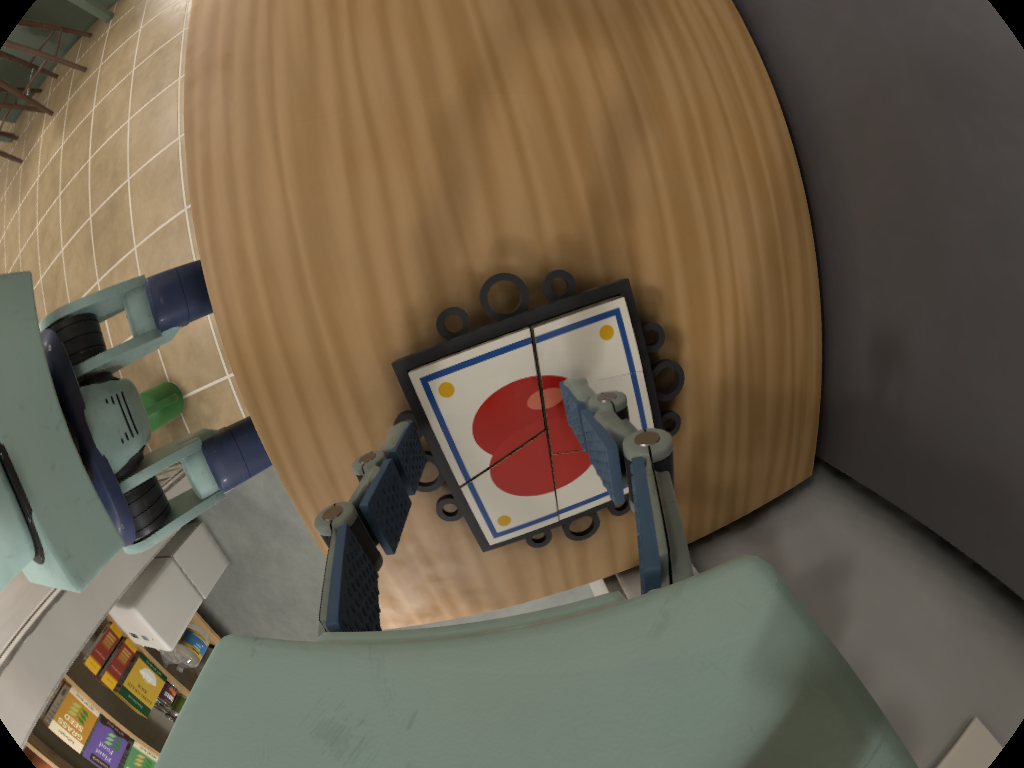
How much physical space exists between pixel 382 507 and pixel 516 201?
16.9 cm

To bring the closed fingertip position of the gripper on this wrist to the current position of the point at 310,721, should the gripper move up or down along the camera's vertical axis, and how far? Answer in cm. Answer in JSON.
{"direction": "down", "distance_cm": 1.7}

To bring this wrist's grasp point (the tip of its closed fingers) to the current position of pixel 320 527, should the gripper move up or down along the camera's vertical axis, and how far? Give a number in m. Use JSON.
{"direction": "down", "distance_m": 0.022}

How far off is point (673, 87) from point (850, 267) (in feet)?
0.659

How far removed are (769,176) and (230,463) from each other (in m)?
0.695

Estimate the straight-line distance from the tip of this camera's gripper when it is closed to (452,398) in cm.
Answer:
3.6

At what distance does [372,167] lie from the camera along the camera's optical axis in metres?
0.173

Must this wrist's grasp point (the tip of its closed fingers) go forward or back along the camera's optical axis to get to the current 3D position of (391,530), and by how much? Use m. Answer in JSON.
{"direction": "back", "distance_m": 0.044}

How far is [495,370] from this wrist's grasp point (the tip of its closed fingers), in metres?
0.039

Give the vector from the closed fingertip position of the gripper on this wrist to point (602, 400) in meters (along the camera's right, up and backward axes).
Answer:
(0.045, 0.019, 0.025)

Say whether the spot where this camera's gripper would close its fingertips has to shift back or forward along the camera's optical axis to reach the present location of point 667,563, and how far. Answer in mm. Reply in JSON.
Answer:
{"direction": "back", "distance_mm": 103}

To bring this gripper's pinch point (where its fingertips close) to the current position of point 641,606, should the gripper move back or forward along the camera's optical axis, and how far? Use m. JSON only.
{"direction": "back", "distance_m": 0.130}

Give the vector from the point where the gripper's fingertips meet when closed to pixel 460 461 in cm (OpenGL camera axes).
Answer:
(-1.9, -1.8, -3.4)

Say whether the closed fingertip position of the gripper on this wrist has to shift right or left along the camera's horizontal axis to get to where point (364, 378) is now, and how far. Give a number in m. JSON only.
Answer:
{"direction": "left", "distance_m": 0.077}

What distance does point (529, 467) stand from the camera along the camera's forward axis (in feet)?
0.683

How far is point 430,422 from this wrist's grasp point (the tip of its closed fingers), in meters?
0.043

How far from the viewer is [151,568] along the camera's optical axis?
30.56 inches

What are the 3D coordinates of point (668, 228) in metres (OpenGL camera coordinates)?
(0.098, 0.098, -0.203)

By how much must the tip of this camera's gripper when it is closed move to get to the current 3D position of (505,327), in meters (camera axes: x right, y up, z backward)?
(0.006, 0.055, -0.021)

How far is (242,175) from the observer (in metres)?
0.160
